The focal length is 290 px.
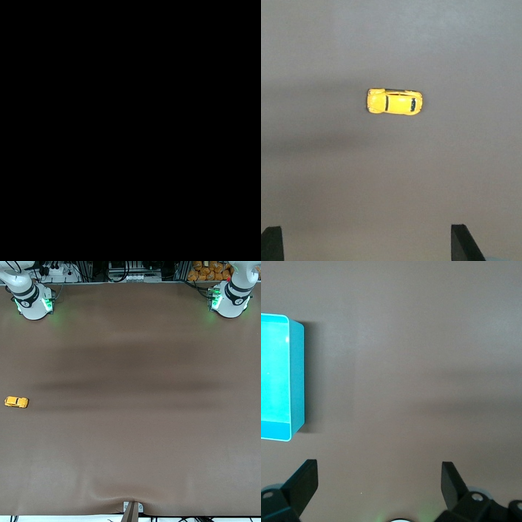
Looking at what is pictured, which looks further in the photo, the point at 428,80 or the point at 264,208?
the point at 264,208

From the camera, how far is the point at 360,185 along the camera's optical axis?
2.039 ft

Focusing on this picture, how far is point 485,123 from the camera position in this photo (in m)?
0.591

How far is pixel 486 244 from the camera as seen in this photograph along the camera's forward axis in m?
0.674

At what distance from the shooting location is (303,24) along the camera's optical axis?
52.5cm

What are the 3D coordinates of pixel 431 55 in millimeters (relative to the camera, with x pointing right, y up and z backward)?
(77, 144, -549)

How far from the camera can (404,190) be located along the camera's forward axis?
0.628 meters

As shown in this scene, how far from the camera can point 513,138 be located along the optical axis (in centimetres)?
60.2

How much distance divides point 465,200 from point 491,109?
0.211 metres

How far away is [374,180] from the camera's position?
0.619 m

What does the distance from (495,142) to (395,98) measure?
0.767 feet

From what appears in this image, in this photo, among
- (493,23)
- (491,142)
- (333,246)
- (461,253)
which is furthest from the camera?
(333,246)

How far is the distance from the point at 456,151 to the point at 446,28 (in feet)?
0.815

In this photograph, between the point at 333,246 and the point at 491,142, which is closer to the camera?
the point at 491,142

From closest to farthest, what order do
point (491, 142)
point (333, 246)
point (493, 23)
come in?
point (493, 23) → point (491, 142) → point (333, 246)

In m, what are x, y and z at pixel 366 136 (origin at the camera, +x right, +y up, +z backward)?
(-0.052, -0.012, -0.591)

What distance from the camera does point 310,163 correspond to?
0.604 metres

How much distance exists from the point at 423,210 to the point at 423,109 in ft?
0.763

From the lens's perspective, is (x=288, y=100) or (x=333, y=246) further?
(x=333, y=246)

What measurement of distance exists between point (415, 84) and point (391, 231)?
1.113ft

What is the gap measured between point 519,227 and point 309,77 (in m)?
0.572

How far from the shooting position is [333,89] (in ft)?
1.842

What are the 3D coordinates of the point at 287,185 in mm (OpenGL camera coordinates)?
(-224, -120, -616)
